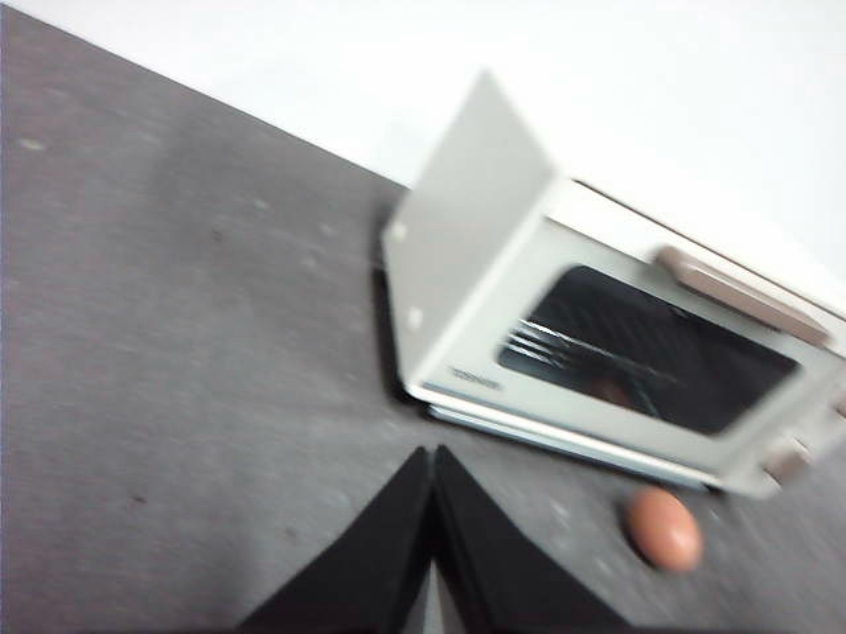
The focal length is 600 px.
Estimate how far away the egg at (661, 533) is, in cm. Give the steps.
True size ≈ 4.7 cm
Opposite edges: (641, 551), (688, 510)
Apparent size = √((688 − 641)² + (551 − 510)²) = 62 px
Depth = focal length × true size / apparent size = 600 × 4.7 / 62 = 45.5 cm
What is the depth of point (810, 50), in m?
0.711
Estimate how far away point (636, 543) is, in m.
0.442
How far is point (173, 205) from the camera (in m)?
0.474
